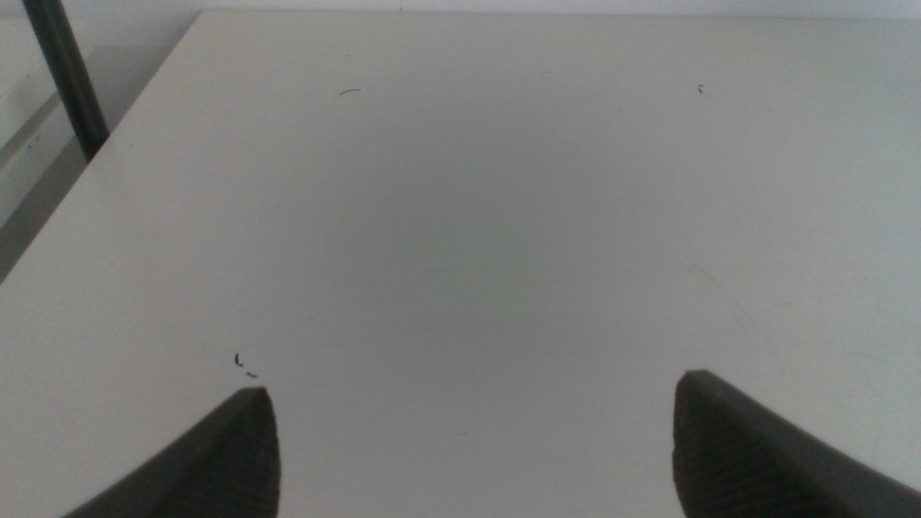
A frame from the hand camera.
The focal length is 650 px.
| claw alignment to the dark pole at <65, 78> (cm; positive means right and down) | [-24, -3] |
| the dark pole at <65, 78> along-axis offset from the fingertips (cm) | 30 |
